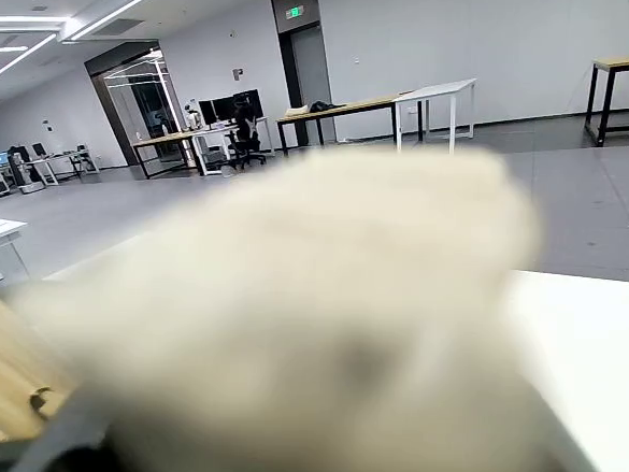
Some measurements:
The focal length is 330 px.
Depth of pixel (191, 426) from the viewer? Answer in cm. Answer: ~5.2 cm
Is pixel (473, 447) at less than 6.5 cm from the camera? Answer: Yes
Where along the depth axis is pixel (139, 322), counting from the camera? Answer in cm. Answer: ~5.9 cm
